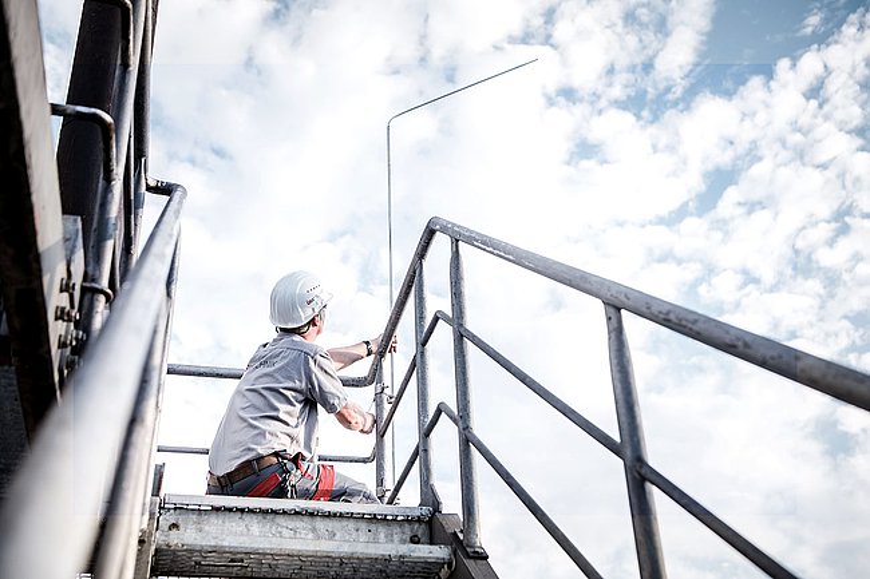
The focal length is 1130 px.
[request] I need to know which of the railing post seen at 463,409 and the white hard hat seen at 297,300 is farther from the camera.
[reply] white hard hat
[request] How far back from the lens is the black belt seen at 242,471 (m)? Number only.
[reply] 4.17
[request] How far into the scene is the grey work shirt seen at 277,404, counting from the camera (m)? Number only.
[reply] 4.25
[request] Give me a length estimate for the railing post seen at 463,409. Give it in m. Number only.
[reply] 1.03
[request] Give the depth of the worker seen at 289,405 relative to the camera. Give it in m. Number only.
[reply] 4.29
[request] What's the actual width across the worker seen at 289,405 (m)? Number only.
[reply] 0.55
